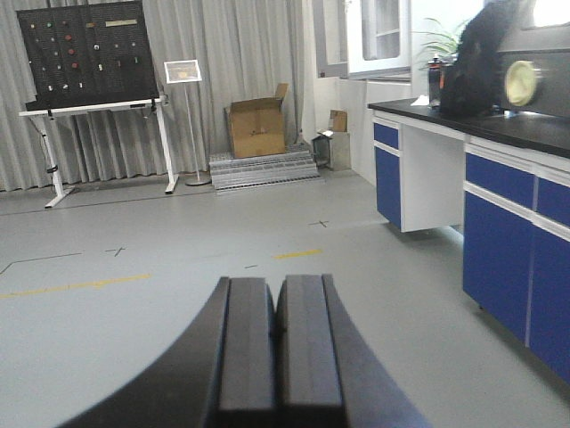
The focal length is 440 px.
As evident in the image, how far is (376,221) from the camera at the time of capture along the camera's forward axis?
9.282 ft

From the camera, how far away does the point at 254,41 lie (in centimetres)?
441.9

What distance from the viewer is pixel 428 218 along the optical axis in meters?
2.40

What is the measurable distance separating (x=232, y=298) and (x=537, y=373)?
65.25 inches

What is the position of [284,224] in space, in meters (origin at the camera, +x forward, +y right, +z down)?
(2.933, 0.067, 0.202)

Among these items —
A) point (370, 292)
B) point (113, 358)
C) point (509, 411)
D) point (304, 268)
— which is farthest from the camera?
point (304, 268)

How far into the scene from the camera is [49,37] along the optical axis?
11.786 feet

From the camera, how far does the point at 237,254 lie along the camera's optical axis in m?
2.52

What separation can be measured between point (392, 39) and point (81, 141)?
319.9 centimetres

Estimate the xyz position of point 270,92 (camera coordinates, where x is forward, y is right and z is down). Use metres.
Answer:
(4.564, -0.044, -1.057)

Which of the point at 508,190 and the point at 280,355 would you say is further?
the point at 508,190

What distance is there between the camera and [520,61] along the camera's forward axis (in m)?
1.49

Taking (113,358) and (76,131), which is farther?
(76,131)

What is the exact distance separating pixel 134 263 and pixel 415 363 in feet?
5.45

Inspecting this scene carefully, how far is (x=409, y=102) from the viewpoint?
2396 millimetres

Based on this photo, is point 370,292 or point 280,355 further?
point 370,292

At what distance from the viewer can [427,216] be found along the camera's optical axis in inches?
94.45

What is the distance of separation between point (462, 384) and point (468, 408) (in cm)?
10.2

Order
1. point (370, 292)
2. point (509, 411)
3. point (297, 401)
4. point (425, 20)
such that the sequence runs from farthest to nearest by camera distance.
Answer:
point (425, 20) > point (370, 292) > point (509, 411) > point (297, 401)

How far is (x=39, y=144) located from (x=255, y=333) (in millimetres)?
4947

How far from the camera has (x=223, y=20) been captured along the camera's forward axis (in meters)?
4.32

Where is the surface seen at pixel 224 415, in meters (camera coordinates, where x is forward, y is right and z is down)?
(0.072, -0.008, 0.036)

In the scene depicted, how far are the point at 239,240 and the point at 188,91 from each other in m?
2.23
